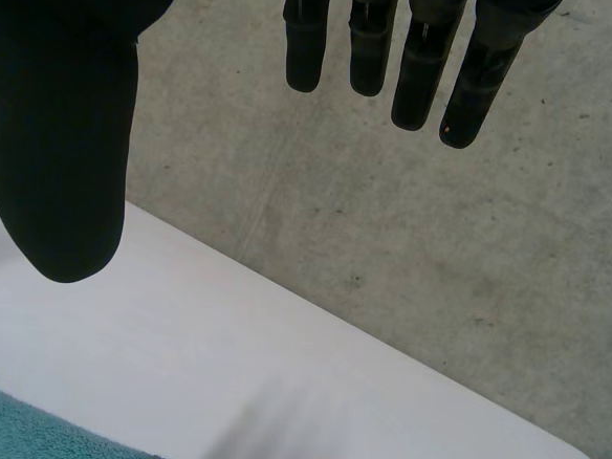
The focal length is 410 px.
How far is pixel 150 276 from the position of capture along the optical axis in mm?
571

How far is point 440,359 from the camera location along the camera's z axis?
0.689 m

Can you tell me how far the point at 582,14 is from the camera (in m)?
0.581

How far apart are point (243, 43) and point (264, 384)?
1.888 feet

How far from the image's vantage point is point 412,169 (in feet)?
2.194

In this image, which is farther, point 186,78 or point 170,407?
point 186,78

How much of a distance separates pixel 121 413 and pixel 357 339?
422mm

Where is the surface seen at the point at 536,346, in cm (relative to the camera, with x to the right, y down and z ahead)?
(35.4, 18.0, 64.7)

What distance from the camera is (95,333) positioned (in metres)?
0.407

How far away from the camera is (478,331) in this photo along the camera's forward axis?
668mm

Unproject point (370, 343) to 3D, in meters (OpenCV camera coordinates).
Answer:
(0.105, 0.186, 0.682)

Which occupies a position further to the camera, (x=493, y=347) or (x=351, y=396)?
(x=493, y=347)

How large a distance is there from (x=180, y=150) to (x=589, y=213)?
688 millimetres

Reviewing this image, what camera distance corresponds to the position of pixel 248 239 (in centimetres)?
76.3

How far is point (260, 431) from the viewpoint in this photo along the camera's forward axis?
0.377 metres

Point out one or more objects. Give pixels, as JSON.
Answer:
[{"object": "towel", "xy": [23, 434]}]

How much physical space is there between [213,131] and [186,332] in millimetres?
415
